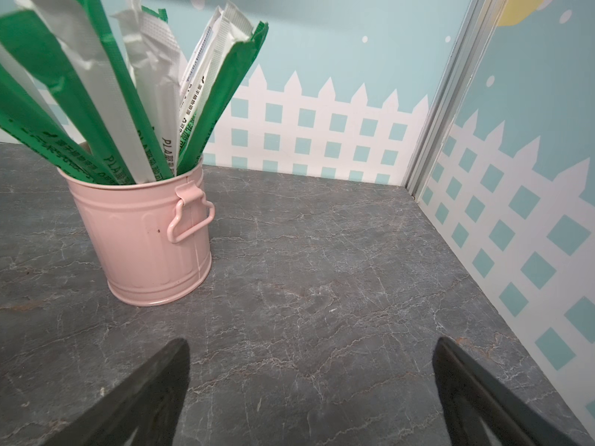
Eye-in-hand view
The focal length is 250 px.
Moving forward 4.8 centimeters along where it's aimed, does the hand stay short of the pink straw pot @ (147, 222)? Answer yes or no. Yes
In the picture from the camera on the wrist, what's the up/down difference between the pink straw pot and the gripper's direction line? 0.4 centimeters up
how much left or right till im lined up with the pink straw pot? 11.9 centimeters to the left
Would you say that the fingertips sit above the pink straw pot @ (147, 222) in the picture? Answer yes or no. No
